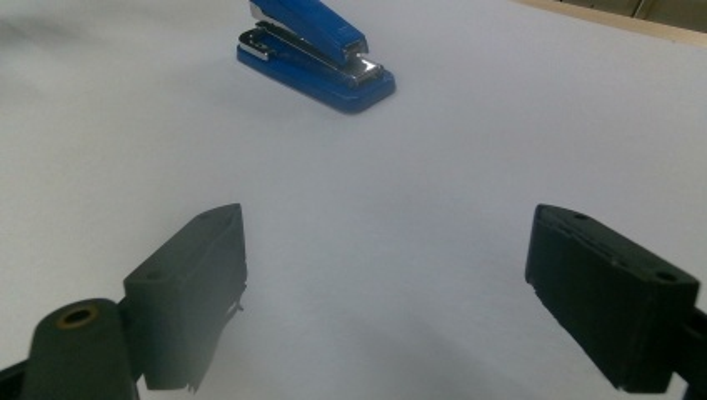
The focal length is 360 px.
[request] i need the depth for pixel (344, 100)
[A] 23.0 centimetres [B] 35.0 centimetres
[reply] A
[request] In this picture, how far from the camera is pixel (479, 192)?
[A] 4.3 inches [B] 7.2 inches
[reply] B
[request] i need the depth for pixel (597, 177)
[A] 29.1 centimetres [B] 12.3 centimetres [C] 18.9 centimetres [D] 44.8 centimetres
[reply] C
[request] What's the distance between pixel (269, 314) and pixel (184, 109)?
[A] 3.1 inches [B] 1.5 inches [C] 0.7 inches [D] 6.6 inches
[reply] D
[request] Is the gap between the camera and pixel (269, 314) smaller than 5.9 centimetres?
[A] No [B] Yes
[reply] A
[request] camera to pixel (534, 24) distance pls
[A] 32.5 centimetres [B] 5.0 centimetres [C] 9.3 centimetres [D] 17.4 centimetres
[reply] A
